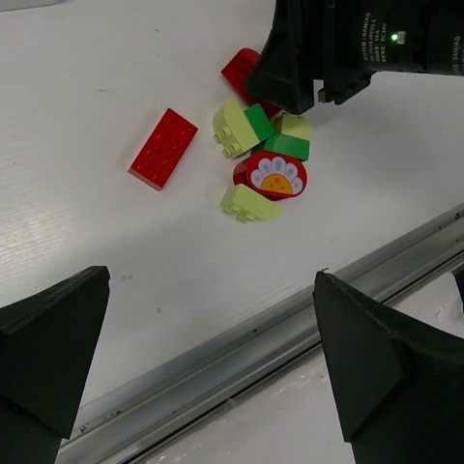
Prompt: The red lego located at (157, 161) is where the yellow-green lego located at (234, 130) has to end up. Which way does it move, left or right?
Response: left

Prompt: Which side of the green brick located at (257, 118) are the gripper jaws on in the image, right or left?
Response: left

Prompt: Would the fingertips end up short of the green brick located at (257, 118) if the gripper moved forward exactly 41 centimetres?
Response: no

